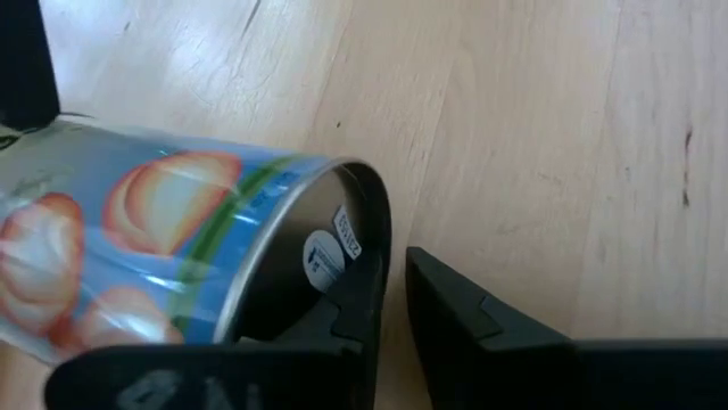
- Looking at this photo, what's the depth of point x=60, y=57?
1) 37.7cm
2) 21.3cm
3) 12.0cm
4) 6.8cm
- 2) 21.3cm
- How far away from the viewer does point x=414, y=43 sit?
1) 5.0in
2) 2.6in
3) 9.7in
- 1) 5.0in
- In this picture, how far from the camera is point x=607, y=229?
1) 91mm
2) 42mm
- 1) 91mm
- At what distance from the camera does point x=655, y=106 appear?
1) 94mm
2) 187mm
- 1) 94mm
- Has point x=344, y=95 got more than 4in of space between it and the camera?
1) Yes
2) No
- 1) Yes
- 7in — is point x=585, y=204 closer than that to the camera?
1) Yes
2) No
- 1) Yes
